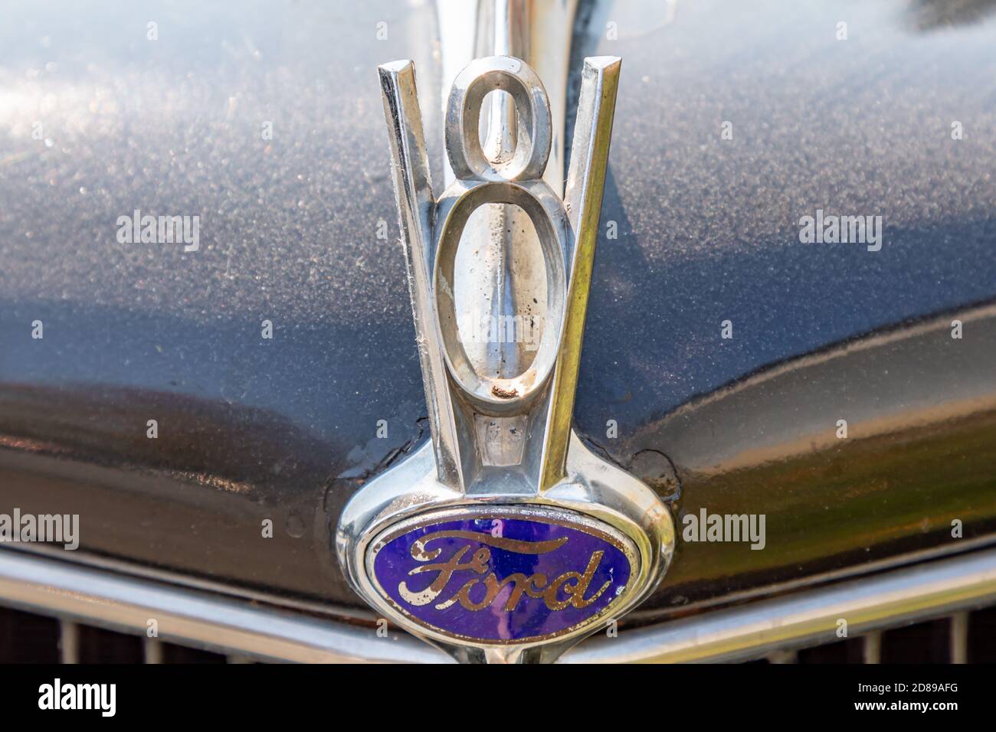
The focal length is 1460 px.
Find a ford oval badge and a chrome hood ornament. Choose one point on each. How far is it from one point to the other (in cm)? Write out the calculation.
Ford oval badge: at (503, 575), depth ≈ 31.7 cm
Chrome hood ornament: at (500, 394), depth ≈ 30.8 cm
Offset in the image plane ≈ 3.9 cm
Depth offset = 31.7 - 30.8 = 0.9 cm
Straight-line distance = sqrt(offset in the image plane^2 + depth offset^2) = sqrt(3.9^2 + 0.9^2) = 4.0 cm
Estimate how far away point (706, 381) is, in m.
0.324
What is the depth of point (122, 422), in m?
0.329
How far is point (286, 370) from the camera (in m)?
0.325
